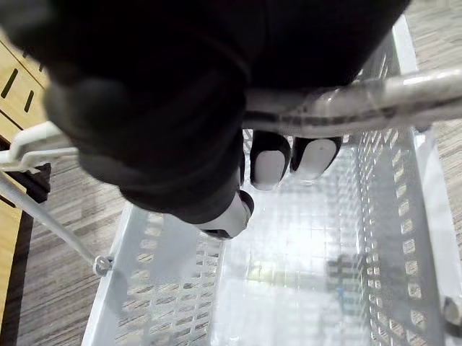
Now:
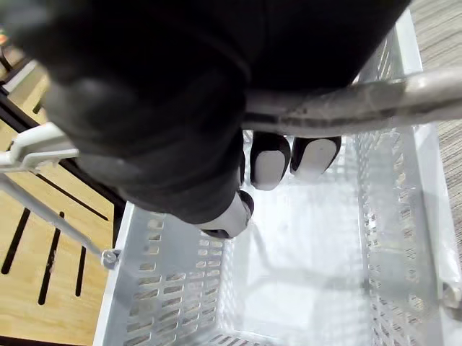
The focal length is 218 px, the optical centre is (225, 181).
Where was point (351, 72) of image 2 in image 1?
on the gripper
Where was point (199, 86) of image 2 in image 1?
on the gripper
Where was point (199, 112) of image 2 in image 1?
on the gripper
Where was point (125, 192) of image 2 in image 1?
on the gripper
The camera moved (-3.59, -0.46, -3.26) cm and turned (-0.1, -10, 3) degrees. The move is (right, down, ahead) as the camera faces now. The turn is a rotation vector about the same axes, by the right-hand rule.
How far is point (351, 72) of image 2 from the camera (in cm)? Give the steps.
Match in image 1: it moves with the camera, so can't triangulate
Depth by eye ≈ 6.3 cm
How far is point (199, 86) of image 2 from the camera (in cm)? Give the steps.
Match in image 1: it moves with the camera, so can't triangulate
Depth by eye ≈ 4.8 cm
